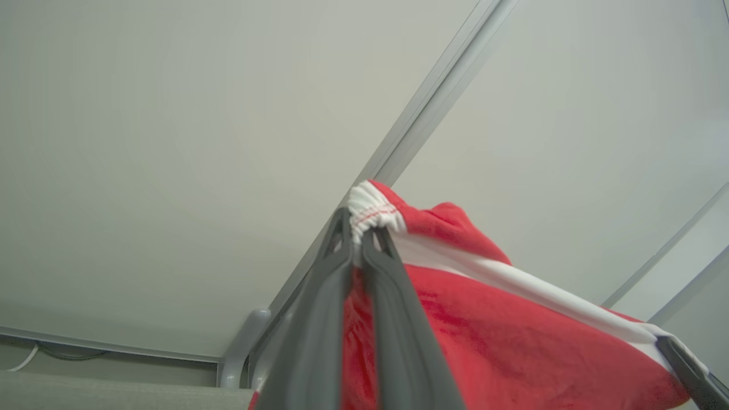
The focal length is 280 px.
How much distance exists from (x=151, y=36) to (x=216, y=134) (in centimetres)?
13.1

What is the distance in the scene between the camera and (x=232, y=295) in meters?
0.515

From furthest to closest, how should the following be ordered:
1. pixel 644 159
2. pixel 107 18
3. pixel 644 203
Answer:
pixel 644 203 > pixel 644 159 > pixel 107 18

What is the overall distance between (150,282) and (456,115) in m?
0.586

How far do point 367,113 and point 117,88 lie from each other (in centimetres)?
32.3

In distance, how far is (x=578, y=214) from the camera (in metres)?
0.672

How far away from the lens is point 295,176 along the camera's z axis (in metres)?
0.443

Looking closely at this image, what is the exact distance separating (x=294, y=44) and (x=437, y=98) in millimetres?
230

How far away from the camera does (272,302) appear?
54.7 cm

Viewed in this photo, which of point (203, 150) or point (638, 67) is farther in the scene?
point (638, 67)

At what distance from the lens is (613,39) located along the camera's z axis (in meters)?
0.477

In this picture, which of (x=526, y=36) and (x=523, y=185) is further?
(x=523, y=185)

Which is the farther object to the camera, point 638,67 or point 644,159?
point 644,159

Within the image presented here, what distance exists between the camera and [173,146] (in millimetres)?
379

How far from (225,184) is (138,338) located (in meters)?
0.362

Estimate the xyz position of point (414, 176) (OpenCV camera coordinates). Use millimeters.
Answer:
(90, -33, 502)

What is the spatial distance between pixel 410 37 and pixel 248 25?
0.215 metres

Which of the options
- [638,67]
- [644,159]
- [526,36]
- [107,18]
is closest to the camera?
[107,18]

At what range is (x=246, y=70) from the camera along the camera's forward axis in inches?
14.21

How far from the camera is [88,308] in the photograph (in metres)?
0.450

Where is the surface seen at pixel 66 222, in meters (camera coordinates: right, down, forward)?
(-0.431, 0.042, 0.385)

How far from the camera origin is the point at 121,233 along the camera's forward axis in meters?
0.412

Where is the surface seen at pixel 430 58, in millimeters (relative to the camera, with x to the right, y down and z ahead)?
(98, -203, 415)
